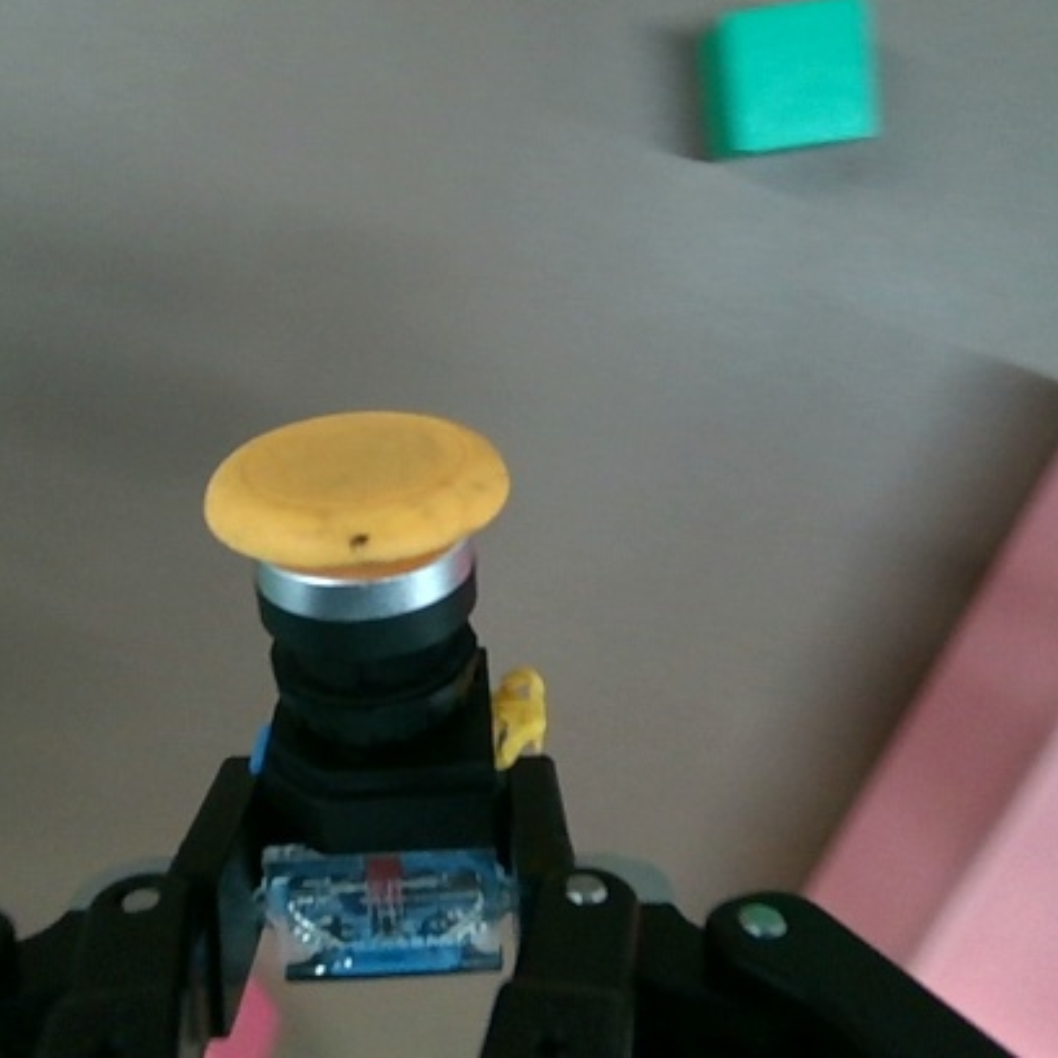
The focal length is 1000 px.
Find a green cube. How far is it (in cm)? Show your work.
Pixel: (790, 81)
Edge pixels: (778, 7), (797, 145)
Apparent size = √((797 - 778)² + (145 - 7)²) = 139 px
Actual size ≈ 4.8 cm
Depth = focal length · actual size / apparent size = 1000 · 4.8 / 139 = 34.5 cm
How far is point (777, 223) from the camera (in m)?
0.411
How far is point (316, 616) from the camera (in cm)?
12.8
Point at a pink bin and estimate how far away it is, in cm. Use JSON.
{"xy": [1054, 844], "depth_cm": 46.1}
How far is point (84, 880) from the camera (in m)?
0.490
